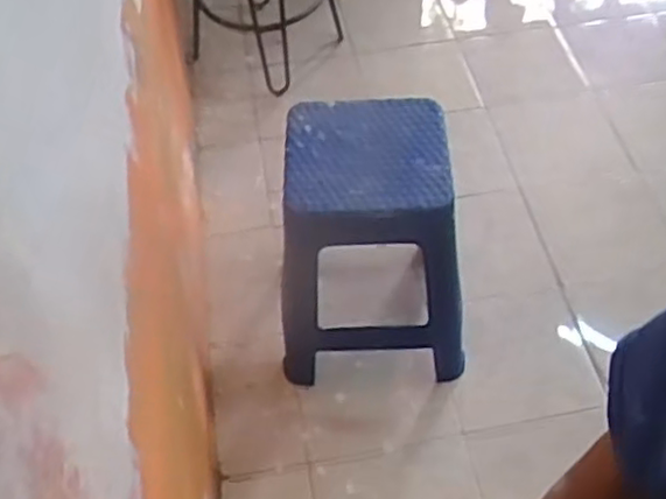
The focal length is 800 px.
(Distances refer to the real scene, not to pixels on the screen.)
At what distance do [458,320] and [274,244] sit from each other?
0.539 metres

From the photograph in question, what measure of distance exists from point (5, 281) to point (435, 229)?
2.873 feet

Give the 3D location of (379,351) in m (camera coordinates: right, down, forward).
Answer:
(0.088, 0.192, 1.499)

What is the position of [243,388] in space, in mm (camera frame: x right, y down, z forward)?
(-176, 273, 1578)

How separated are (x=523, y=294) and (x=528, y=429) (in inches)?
12.93

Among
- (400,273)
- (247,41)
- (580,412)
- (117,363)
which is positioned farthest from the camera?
(247,41)

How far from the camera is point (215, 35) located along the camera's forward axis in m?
2.067

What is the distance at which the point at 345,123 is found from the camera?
4.572 ft

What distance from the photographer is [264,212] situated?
1870 mm

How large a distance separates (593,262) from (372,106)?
0.687m

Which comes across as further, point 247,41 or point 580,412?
point 247,41

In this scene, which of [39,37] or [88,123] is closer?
[39,37]

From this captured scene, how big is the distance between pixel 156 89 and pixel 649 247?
1.104 m

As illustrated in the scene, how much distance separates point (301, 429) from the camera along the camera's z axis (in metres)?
1.500

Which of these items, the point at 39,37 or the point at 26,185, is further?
the point at 26,185

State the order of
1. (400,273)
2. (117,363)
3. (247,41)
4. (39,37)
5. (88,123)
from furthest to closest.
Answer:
(247,41) → (400,273) → (88,123) → (39,37) → (117,363)

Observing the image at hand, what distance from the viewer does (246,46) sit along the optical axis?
2.090m

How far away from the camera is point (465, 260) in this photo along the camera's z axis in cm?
169.5

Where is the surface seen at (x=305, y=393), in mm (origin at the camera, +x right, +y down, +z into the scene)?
(-54, 281, 1564)

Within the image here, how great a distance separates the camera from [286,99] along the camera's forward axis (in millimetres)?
2032

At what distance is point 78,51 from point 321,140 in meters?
0.411

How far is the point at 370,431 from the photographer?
59.30 inches

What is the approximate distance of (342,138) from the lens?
1388 millimetres
